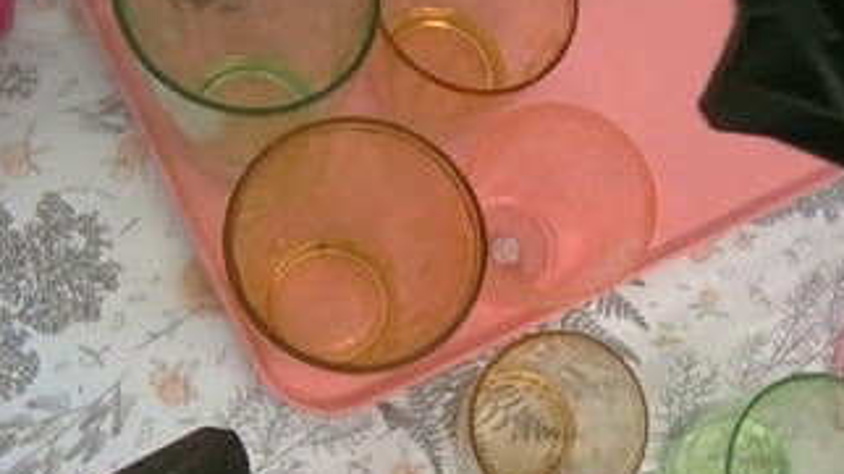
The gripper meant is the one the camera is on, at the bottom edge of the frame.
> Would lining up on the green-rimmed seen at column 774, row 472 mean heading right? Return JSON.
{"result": true}
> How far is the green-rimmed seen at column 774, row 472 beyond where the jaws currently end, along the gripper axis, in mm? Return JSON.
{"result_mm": 187}
